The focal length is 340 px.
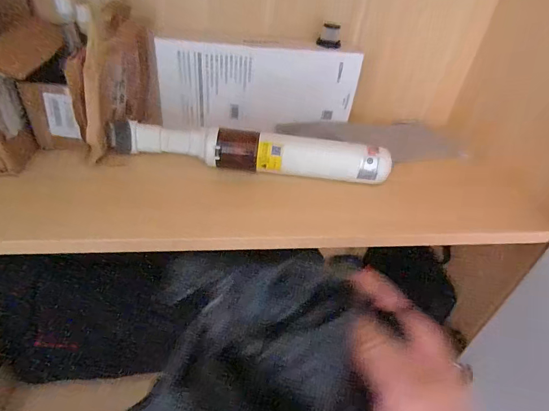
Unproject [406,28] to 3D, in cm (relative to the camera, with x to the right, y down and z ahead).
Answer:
(21.7, -29.0, 55.5)

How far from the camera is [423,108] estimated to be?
633 millimetres

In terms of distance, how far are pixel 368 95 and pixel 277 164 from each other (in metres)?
0.270

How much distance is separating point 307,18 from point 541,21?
33.8 centimetres

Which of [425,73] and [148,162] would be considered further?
[425,73]

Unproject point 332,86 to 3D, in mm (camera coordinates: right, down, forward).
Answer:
(89, -183, 518)

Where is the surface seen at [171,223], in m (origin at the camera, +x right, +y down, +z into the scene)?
(-0.160, 0.028, 0.527)

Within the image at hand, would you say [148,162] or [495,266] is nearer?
[148,162]

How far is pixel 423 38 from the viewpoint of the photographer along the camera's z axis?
22.39 inches

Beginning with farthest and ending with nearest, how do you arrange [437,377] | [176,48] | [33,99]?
[176,48], [33,99], [437,377]

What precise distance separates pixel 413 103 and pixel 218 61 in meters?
0.368

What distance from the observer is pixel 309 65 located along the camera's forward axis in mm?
498

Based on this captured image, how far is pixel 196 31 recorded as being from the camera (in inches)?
19.69

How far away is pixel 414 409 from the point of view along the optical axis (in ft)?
0.483

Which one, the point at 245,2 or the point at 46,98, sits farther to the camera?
the point at 245,2

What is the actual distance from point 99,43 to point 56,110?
0.392 ft

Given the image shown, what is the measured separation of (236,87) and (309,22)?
6.01 inches

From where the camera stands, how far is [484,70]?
0.581 m

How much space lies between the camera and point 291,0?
1.640 ft

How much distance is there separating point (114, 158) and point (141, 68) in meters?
0.150

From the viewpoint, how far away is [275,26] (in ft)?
1.682

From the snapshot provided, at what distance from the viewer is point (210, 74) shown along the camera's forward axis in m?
0.482

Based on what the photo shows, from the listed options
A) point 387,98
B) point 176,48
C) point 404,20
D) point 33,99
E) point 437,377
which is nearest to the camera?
point 437,377
